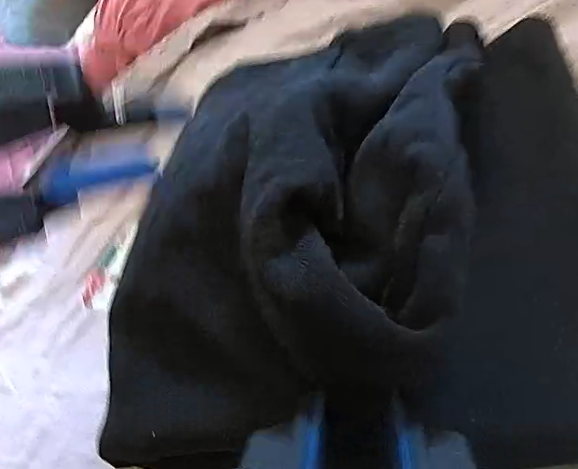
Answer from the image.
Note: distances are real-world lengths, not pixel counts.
range the spot at x=53, y=455 to the spot at x=395, y=370: 294 millimeters.
farther one between the spot at x=53, y=455 and the spot at x=395, y=370: The spot at x=53, y=455.
the spot at x=293, y=11 to the spot at x=155, y=238 straight line: 386 millimeters.
depth difference (the spot at x=293, y=11 farther than the spot at x=155, y=238): 299 millimeters.
the spot at x=161, y=440 camera range: 160 millimeters.
Euclidean the spot at x=314, y=301–the spot at x=574, y=90: 152 millimeters.
